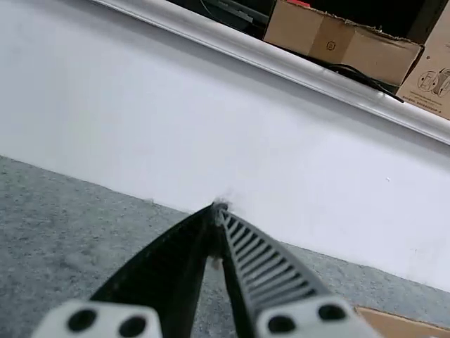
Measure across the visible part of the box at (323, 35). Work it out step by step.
Real size ~ 18.1 cm
Opposite edges: (271, 17), (412, 66)
Size in pixels = sqrt((412 - 271)**2 + (66 - 17)**2) = 149 px
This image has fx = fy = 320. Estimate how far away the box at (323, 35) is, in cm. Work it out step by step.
Distance = focal length * real size / size in pixels = 320 * 18.1 / 149 = 38.9 cm
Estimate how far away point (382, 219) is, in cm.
53.3
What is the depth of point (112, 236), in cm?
37.9
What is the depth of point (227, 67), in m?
0.43
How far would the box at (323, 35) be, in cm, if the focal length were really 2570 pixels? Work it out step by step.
Distance = focal length * real size / size in pixels = 2570 * 18.1 / 149 = 312.2 cm
